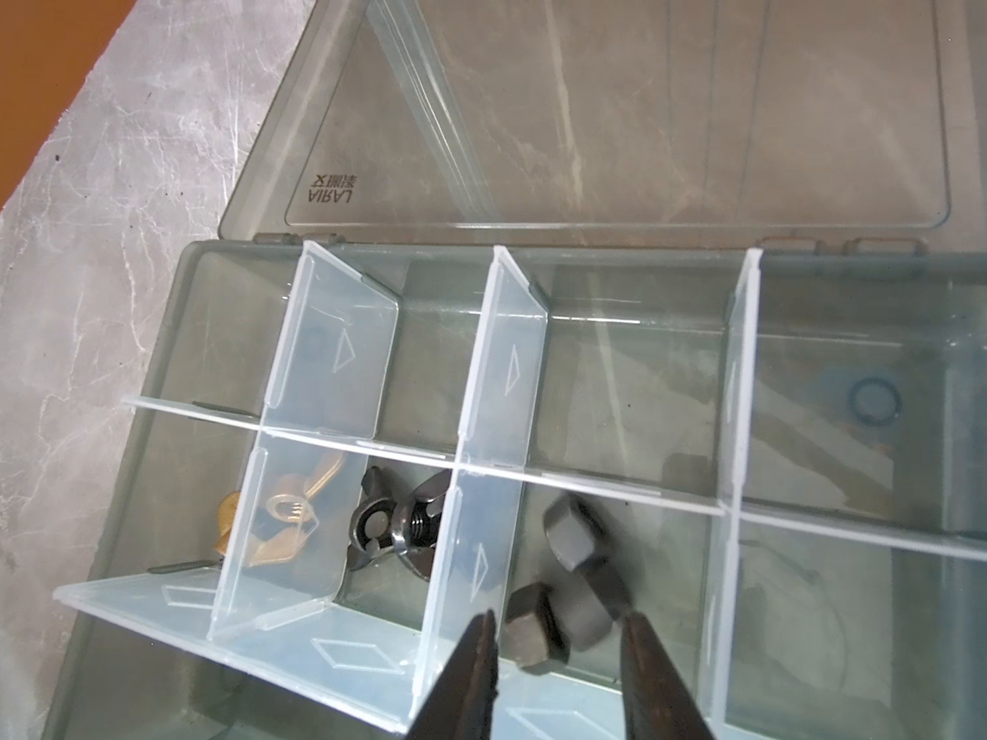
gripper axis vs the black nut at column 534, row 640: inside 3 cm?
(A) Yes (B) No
B

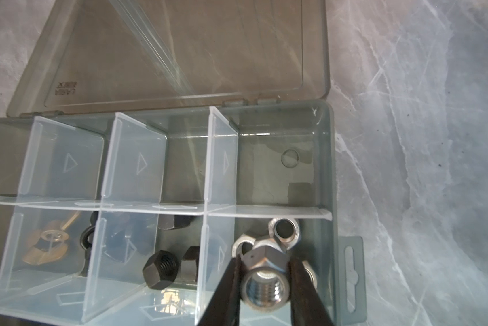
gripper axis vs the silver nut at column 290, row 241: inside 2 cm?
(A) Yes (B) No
B

